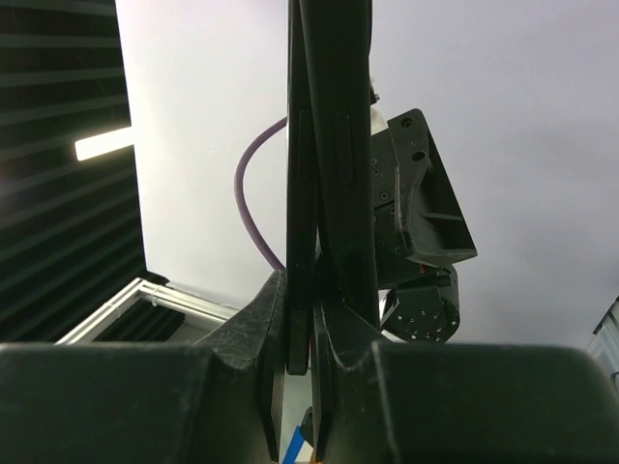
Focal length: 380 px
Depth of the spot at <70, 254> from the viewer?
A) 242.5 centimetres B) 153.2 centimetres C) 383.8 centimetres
A)
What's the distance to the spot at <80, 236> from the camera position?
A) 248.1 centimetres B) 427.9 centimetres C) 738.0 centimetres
A)
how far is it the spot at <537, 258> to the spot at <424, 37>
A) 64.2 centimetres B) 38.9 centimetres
B)
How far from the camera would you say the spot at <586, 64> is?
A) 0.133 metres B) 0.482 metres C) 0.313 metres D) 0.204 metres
B)
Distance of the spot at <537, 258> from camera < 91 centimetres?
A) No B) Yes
B)
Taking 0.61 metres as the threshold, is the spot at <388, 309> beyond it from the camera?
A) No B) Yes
A)
